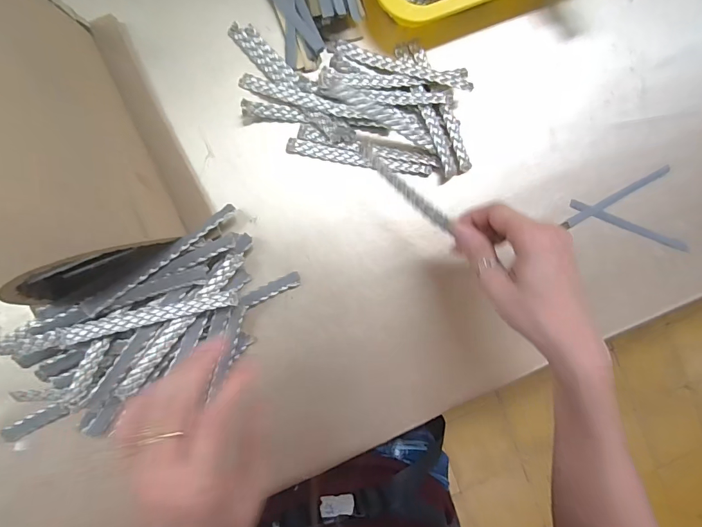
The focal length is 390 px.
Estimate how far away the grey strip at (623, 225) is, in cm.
39.7
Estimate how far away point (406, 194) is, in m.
0.31
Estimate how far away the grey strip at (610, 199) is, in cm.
39.5
